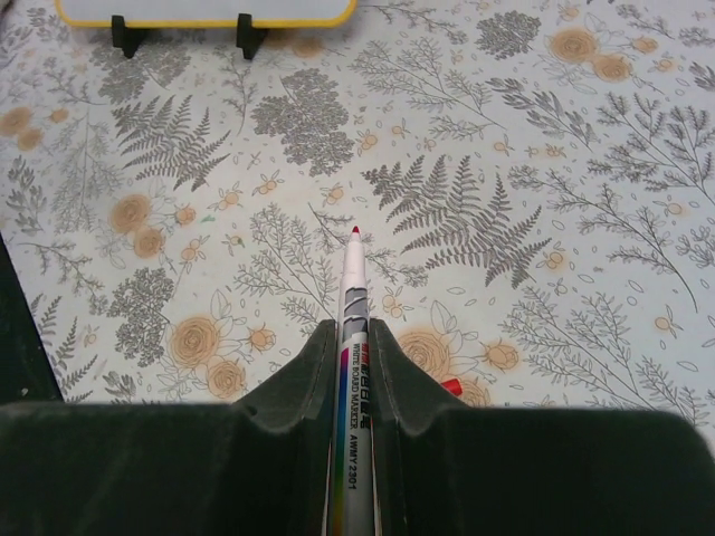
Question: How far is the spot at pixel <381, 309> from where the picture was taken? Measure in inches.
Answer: 12.7 in

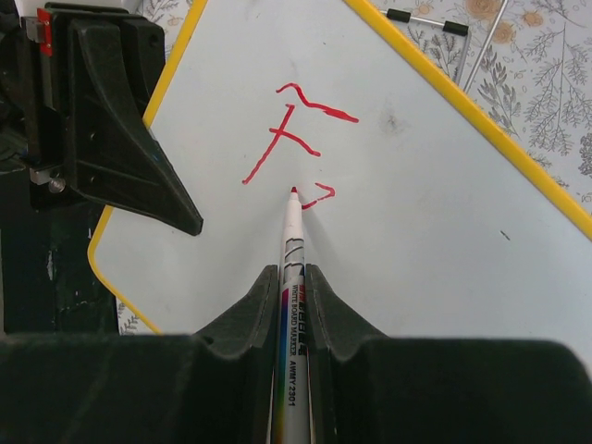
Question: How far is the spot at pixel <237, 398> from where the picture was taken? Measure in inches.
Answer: 2.1 in

